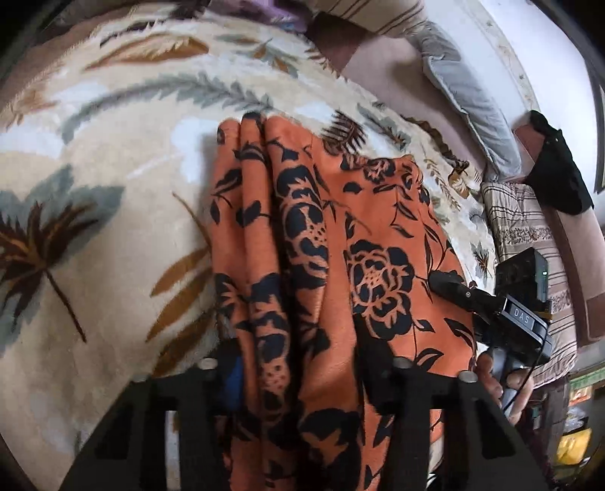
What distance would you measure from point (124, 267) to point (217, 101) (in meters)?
0.17

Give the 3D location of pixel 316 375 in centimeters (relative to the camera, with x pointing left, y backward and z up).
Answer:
(-0.6, -7.9, -4.3)

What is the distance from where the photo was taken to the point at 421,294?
0.15 metres

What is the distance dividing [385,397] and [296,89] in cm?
34.3

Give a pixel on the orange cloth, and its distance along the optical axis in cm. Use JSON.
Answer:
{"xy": [321, 241], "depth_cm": 10.4}

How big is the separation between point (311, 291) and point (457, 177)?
0.68 metres

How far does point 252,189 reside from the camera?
0.11 m

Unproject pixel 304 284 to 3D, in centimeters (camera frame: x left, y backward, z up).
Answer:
(-0.1, -9.5, -1.0)

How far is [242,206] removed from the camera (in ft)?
0.39

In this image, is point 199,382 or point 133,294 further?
point 133,294

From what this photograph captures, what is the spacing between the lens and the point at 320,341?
8.6 cm

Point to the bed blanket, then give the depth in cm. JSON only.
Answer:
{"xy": [113, 234], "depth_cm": 9.9}

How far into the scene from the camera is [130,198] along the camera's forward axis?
0.11 metres

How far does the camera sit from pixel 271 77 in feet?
0.78

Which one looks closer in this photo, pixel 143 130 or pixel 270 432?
pixel 270 432

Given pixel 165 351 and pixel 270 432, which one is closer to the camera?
pixel 270 432

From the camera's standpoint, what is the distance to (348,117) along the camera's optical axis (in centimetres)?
29.8

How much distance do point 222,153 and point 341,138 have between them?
0.19 metres

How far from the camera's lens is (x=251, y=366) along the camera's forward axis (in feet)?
0.29
